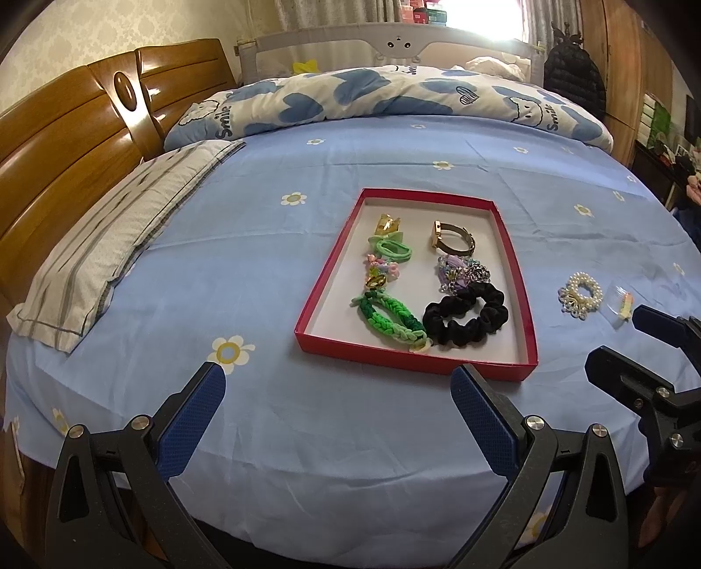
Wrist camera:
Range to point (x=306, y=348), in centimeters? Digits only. 23.5
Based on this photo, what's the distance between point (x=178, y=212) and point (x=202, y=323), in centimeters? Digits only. 34.5
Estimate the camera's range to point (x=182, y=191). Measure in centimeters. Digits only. 52.7
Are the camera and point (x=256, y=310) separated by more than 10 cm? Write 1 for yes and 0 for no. 1
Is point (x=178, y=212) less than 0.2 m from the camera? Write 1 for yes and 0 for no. 0
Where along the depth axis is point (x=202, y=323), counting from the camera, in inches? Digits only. 10.8
